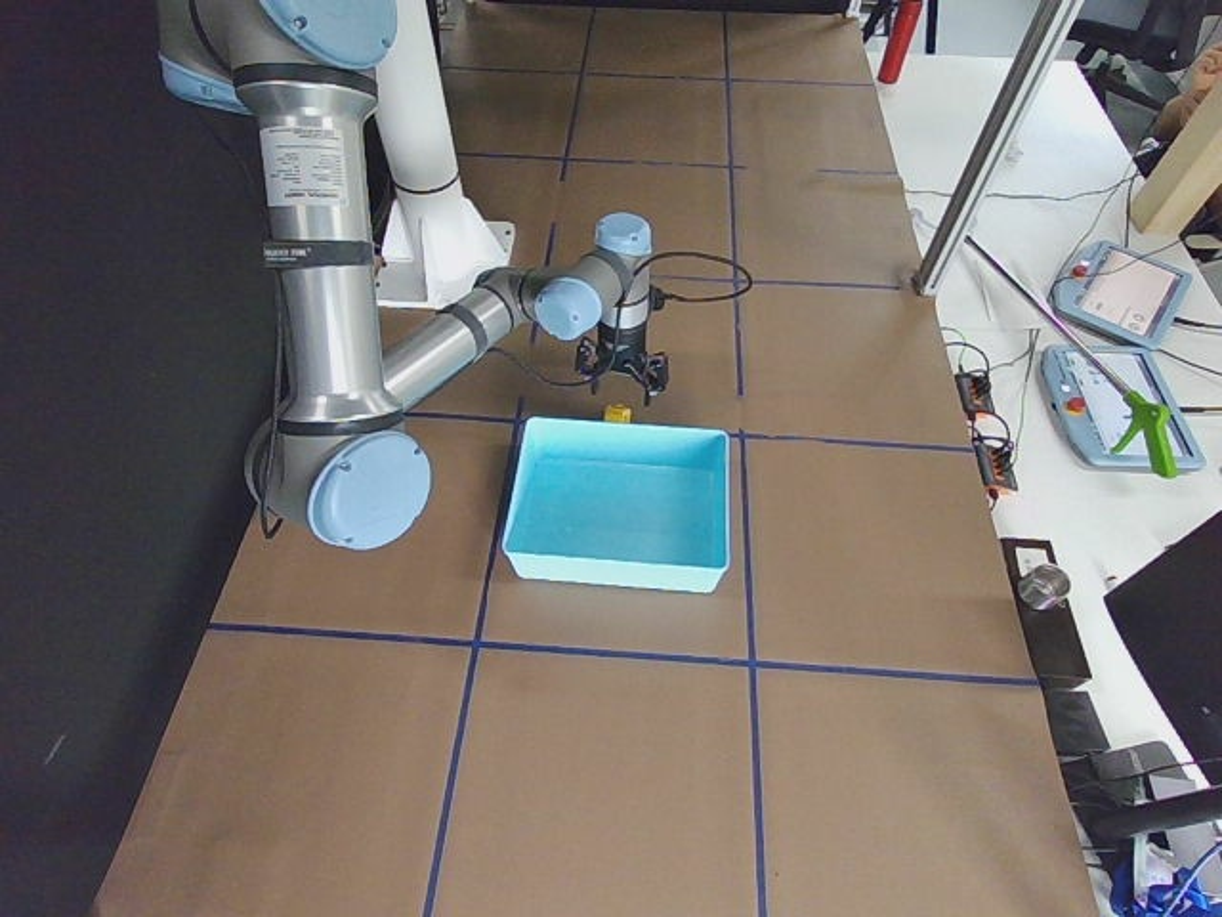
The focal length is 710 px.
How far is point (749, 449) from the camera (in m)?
1.222
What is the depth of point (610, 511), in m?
1.142
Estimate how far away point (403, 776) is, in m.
0.921
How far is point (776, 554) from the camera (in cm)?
110.7
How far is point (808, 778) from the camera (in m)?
0.922
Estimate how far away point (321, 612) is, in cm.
105.1
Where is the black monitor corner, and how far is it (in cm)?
(1167, 616), 90.2 cm
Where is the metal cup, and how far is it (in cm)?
(1043, 587), 108.5 cm
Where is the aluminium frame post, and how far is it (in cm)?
(1043, 39), 102.8 cm
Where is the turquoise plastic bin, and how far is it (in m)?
(629, 505), 1.149 m
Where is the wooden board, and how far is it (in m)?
(1173, 193), 1.644 m
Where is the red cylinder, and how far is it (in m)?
(902, 27), 2.004 m
